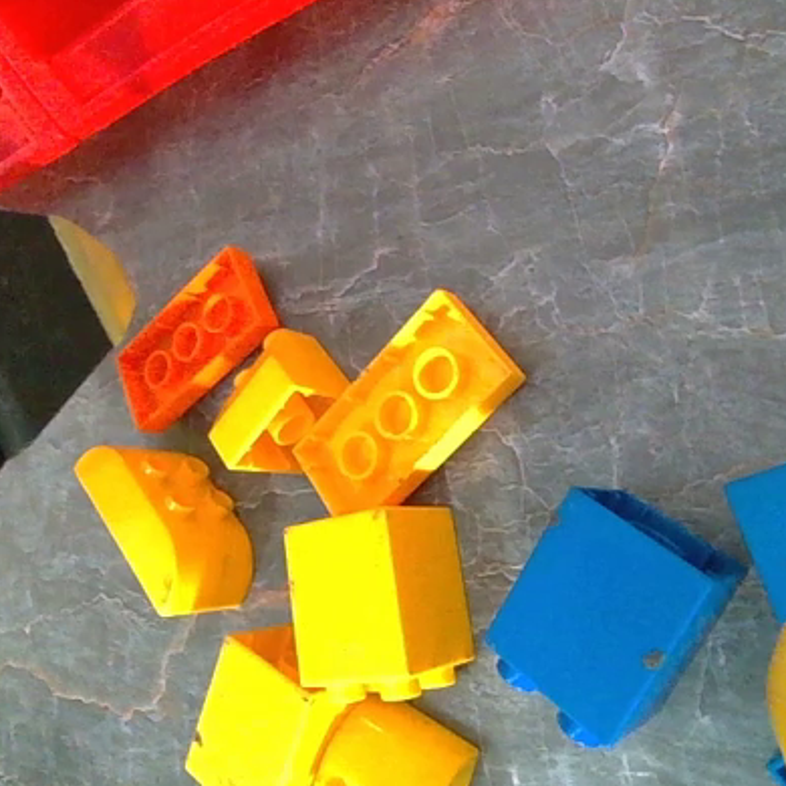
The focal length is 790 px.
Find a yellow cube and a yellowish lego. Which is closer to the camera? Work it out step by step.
Yellow cube: at (375, 577), depth ≈ 18.2 cm
Yellowish lego: at (178, 535), depth ≈ 22.7 cm
Depths: 18.2 < 22.7
Answer: yellow cube
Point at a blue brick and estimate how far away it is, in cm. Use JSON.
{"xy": [613, 605], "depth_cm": 14.9}
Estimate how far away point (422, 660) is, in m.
0.179
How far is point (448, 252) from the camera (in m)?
0.222
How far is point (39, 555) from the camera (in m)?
0.312
